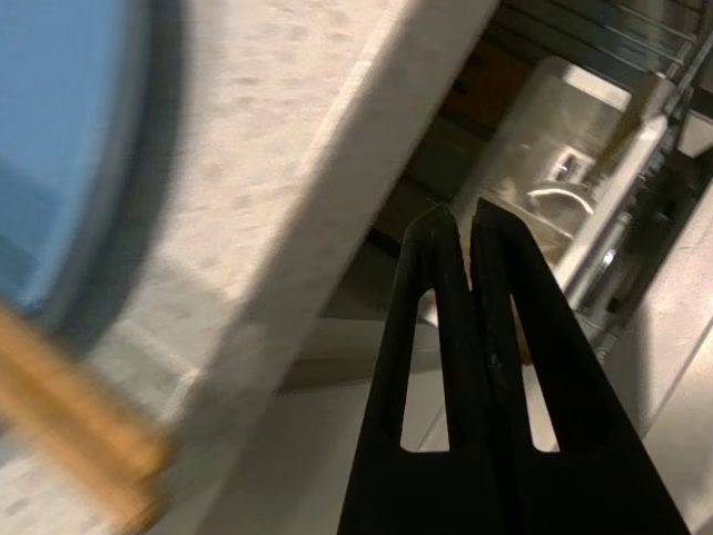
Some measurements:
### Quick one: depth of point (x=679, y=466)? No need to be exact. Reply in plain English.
Somewhere near 86 centimetres.

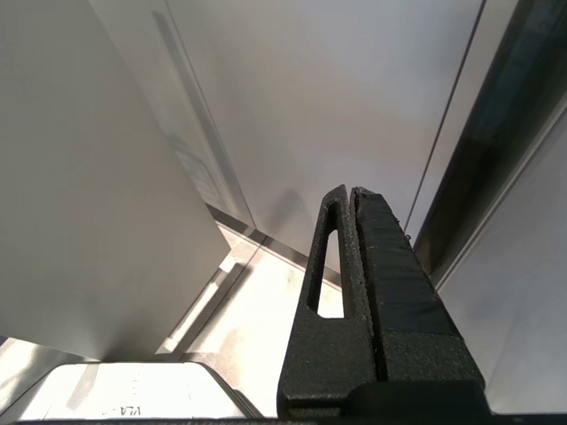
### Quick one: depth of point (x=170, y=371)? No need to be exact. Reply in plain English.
Somewhere near 61 centimetres.

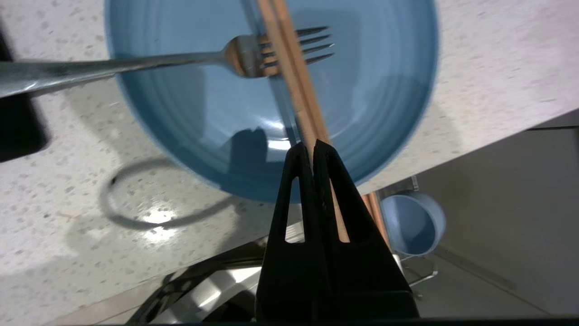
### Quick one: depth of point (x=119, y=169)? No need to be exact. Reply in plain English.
Somewhere near 18 centimetres.

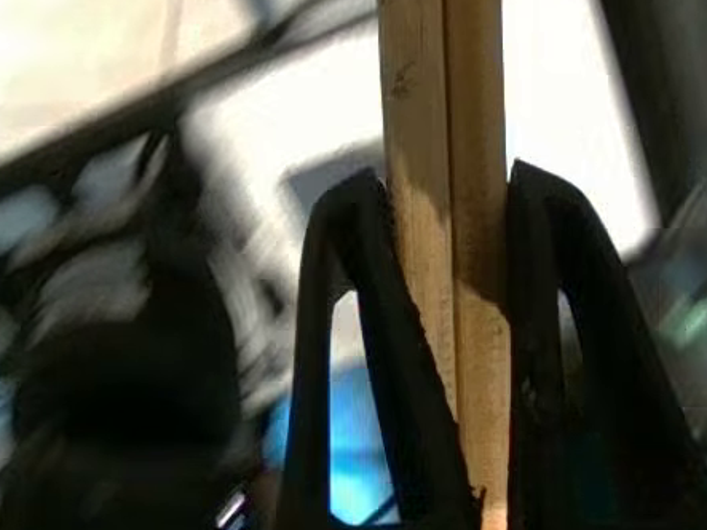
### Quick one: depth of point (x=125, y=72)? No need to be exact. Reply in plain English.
Somewhere near 119 centimetres.

